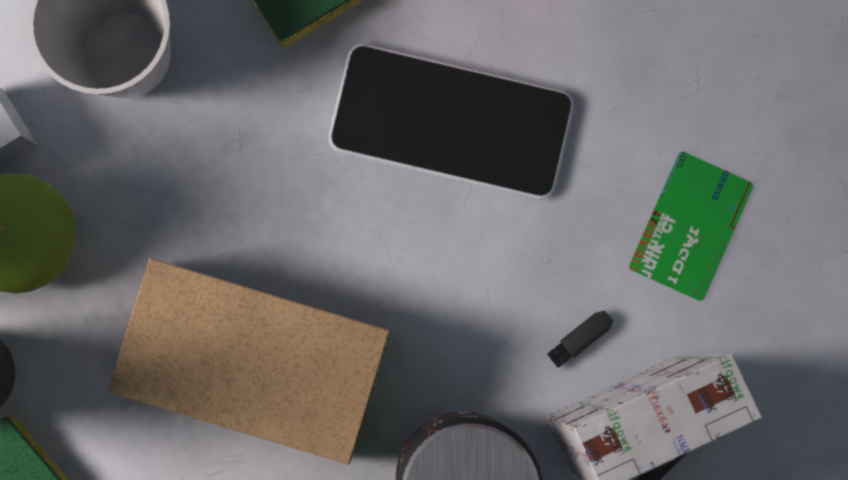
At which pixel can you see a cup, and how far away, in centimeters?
(102, 44), 114.0 centimeters

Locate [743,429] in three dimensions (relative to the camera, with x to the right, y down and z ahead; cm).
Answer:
(20.9, 12.4, 113.4)

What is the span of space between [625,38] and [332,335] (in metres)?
0.283

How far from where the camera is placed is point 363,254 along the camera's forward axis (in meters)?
1.138

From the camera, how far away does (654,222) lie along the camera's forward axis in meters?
1.141

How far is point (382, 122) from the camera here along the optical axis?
44.70 inches

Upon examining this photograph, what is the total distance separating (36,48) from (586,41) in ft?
1.173

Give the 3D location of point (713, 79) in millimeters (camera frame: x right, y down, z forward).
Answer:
(192, -106, 1149)

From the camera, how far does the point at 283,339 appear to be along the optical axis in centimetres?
106.3

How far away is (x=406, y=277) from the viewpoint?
1.137m

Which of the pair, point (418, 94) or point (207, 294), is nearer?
point (207, 294)

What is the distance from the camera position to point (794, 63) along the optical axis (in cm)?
115.1

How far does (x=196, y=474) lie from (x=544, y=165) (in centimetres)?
30.3

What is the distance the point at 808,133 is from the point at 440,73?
0.809ft

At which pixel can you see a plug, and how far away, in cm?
(581,338), 112.6 cm

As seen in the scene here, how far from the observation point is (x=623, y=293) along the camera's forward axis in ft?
3.736

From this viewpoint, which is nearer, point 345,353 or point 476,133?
point 345,353

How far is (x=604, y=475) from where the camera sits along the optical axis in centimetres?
95.4
